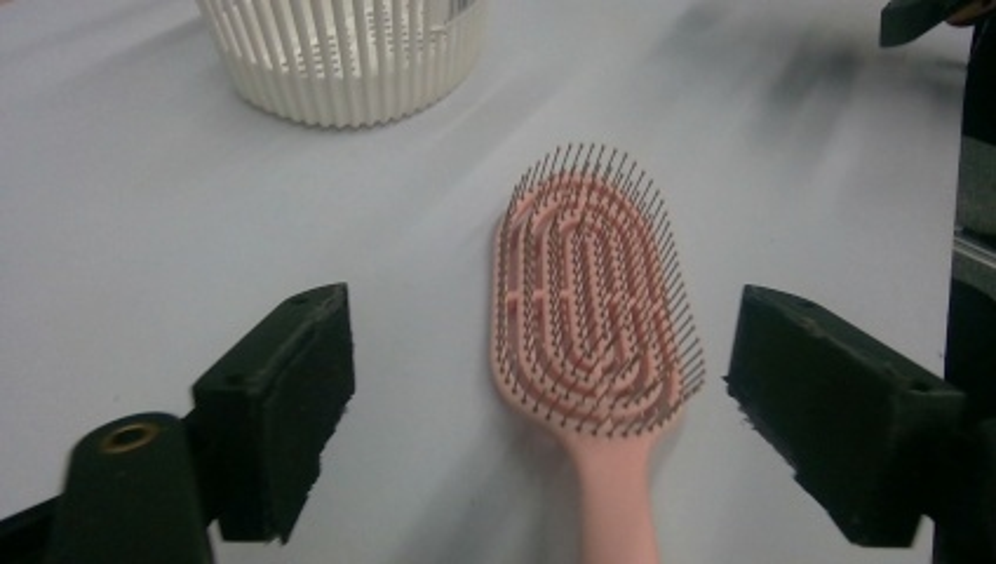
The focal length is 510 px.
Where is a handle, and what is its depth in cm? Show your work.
Position in the image: (616, 518)
Opposite edges: (583, 505), (649, 499)
Size in pixels = sqrt((649 - 583)**2 + (505 - 499)**2) = 66 px
Actual size ~ 2.0 cm
Distance from the camera = focal length * actual size / size in pixels = 510 * 2.0 / 66 = 15.5 cm
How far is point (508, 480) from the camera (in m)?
0.170
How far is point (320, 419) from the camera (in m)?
0.083
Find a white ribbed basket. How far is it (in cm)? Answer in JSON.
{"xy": [386, 57], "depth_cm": 22.7}
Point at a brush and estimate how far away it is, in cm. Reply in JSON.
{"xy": [595, 351], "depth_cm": 18.4}
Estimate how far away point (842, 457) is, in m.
0.072
